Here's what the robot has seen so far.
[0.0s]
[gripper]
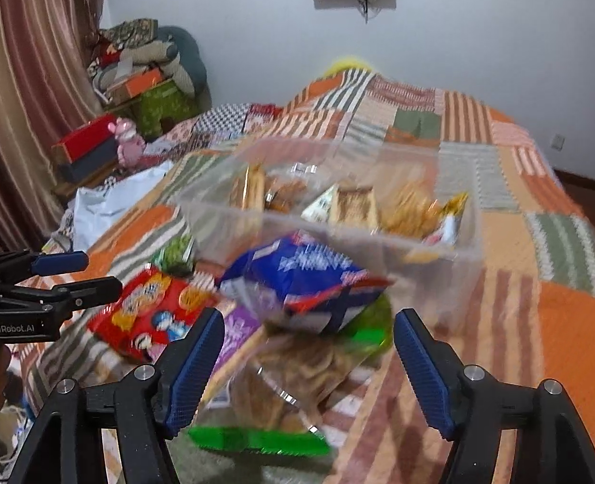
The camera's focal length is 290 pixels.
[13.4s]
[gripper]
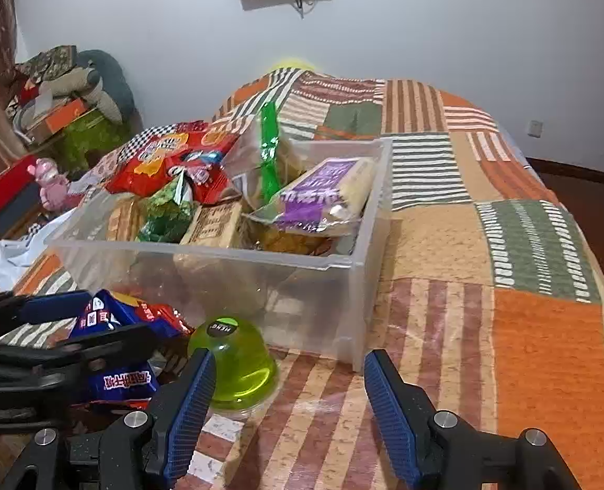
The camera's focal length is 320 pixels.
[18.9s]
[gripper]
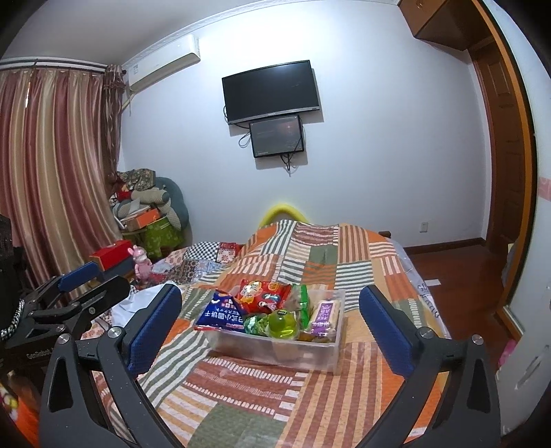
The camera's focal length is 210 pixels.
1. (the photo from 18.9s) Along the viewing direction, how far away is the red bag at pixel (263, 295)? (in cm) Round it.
41 centimetres
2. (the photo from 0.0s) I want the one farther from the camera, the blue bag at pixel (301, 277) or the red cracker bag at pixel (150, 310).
the red cracker bag
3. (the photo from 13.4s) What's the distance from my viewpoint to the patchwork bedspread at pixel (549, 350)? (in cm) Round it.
15 centimetres
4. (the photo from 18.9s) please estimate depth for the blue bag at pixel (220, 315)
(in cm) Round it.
34 centimetres
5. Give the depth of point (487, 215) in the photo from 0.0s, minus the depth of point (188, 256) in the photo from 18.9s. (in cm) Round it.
-93 centimetres
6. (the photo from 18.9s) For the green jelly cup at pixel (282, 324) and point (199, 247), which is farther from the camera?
point (199, 247)
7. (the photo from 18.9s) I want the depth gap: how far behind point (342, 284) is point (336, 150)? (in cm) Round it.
88 centimetres
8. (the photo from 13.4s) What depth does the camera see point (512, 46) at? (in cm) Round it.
105 centimetres
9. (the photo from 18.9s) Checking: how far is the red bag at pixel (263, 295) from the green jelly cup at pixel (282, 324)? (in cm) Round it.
10 centimetres
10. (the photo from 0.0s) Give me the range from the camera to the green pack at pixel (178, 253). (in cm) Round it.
27 centimetres
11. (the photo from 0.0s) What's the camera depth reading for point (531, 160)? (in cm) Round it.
41 centimetres
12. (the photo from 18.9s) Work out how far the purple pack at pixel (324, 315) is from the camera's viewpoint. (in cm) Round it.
32 centimetres
